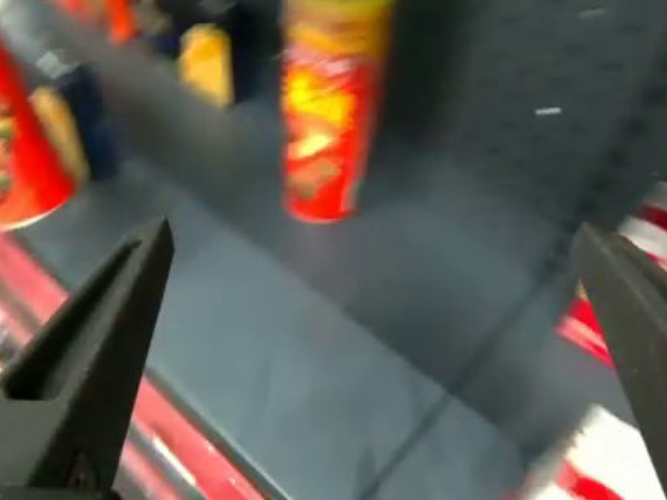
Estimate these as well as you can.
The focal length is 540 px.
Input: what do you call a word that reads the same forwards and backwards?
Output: a word like that is called a palindrome.
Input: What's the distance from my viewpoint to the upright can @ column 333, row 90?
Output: About 39.0 centimetres
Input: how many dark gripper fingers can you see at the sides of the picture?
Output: there are two gripper fingers, one on each side.
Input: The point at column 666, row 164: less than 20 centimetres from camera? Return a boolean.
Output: False
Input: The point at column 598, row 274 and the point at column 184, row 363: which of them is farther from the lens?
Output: The point at column 184, row 363
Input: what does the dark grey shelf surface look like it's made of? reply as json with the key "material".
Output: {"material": "metal"}
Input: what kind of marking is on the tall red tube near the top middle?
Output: it has a blurry yellow and orange patch on a red background.
